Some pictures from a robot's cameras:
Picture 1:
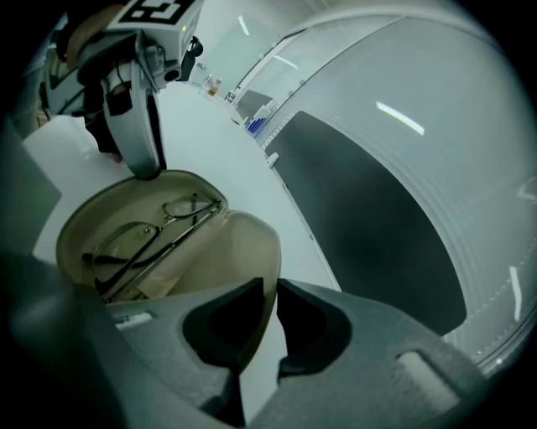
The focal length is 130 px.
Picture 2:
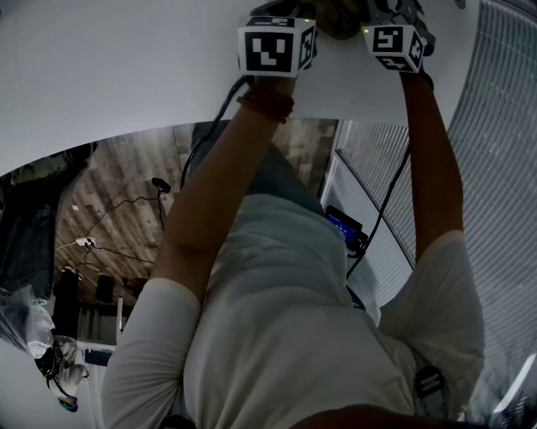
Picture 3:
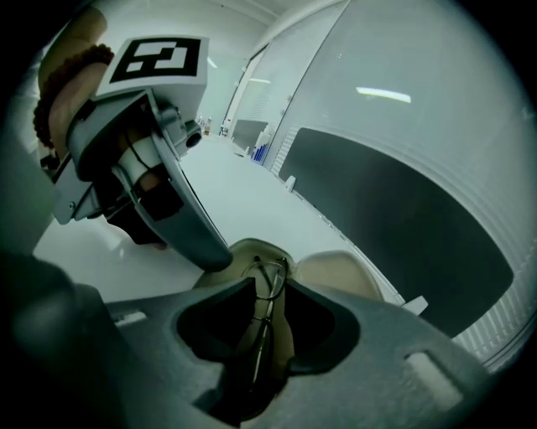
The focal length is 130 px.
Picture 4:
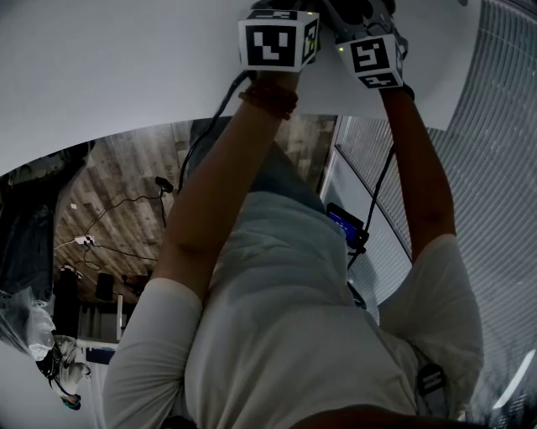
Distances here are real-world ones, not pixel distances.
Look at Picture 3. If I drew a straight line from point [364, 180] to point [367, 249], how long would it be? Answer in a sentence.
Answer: Point [367, 249] lies at a distance from point [364, 180] of about 6.8 inches.
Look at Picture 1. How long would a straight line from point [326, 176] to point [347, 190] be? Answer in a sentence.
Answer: The estimated distance from point [347, 190] to point [326, 176] is 2.8 inches.
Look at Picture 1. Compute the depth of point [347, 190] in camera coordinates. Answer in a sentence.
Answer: Point [347, 190] sits 10.5 inches from the camera.
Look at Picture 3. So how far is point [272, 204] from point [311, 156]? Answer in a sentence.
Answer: As the crow flies, point [272, 204] to point [311, 156] is 9.4 inches.
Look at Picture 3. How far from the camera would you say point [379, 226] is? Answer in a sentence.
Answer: The depth of point [379, 226] is 9.4 inches.
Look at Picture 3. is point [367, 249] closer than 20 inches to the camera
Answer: yes
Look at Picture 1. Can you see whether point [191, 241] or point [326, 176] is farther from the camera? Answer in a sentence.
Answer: Seen from the camera, of point [191, 241] and point [326, 176] the further one is point [326, 176].
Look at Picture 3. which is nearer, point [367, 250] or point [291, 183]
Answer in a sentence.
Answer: Point [367, 250] and point [291, 183] differ in depth, and the closer of them is point [367, 250].
